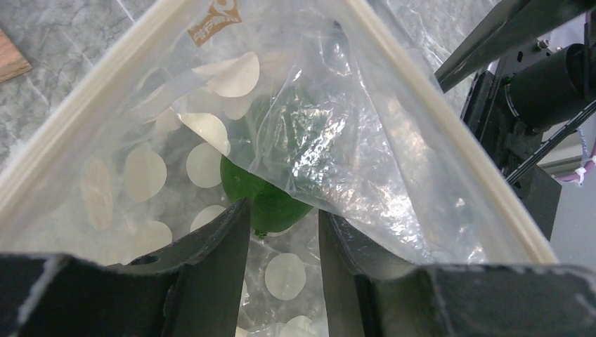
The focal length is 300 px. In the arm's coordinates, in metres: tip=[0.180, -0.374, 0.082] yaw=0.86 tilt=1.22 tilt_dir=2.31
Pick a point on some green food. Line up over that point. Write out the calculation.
Green food: at (278, 210)
Where the gripper would land: (272, 214)
Offset right in the image ≈ 0.004 m
Offset up in the image ≈ 0.002 m
Image right, in the arm's axes = (cos(yaw), sin(yaw)) = (cos(0.86), sin(0.86)) = (0.652, 0.758)
Image up, in the arm's axes = (-sin(yaw), cos(yaw)) = (-0.758, 0.652)
Move = offset right × image right + offset up × image up = 0.004 × (0.652, 0.758) + 0.002 × (-0.758, 0.652) = (0.001, 0.004) m
Target = tip + move = (0.180, -0.374) + (0.001, 0.004) = (0.181, -0.370) m
Distance to move = √(0.001² + 0.004²) = 0.004 m
Lined up already (within 0.02 m)? 0.004 < 0.02, so yes
